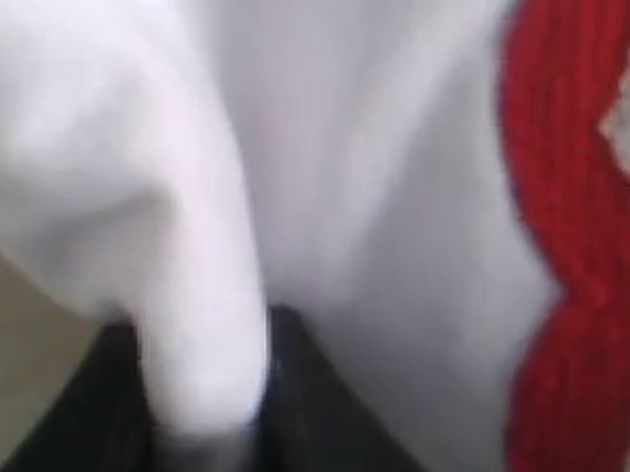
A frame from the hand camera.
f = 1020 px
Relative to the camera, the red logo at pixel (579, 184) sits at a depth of 11.8 centimeters.
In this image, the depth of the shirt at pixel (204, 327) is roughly 10.3 centimeters.
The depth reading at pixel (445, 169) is 11.8 centimeters.
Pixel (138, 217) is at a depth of 10.7 centimeters.
